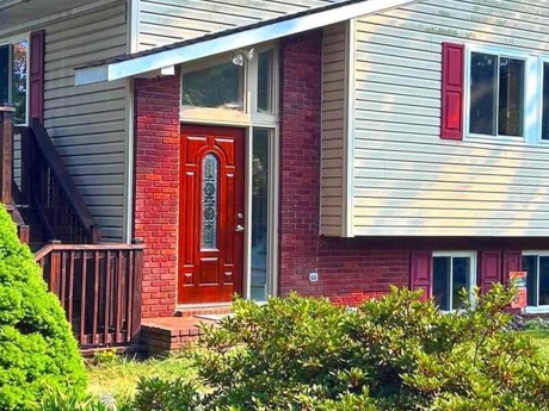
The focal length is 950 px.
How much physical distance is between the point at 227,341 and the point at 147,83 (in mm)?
6777

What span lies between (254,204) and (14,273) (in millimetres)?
5899

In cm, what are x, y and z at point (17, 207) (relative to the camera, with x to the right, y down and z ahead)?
(-308, 3, 1182)

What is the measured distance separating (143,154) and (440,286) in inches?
201

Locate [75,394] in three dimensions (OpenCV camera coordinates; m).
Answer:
(-1.29, 1.24, 6.39)

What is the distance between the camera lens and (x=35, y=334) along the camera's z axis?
269 inches

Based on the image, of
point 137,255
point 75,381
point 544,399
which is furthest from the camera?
point 137,255

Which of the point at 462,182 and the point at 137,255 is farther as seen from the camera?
the point at 462,182

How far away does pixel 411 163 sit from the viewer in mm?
12762

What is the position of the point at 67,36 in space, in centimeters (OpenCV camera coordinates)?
(-272, -224, 1289)

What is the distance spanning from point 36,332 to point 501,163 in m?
8.46

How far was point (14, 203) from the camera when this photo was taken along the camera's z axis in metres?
12.2

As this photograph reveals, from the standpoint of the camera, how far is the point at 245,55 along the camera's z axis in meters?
12.4

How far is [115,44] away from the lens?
11851mm

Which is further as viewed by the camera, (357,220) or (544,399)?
(357,220)

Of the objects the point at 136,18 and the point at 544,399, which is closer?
the point at 544,399

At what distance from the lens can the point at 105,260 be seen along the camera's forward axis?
35.5 feet

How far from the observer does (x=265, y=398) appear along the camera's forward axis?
15.4 ft

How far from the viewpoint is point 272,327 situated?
5127mm

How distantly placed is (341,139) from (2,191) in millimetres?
4212

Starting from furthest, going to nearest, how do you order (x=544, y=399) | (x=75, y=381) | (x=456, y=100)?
(x=456, y=100), (x=75, y=381), (x=544, y=399)

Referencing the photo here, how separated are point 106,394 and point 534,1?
9171 millimetres

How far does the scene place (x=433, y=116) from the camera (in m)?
12.9
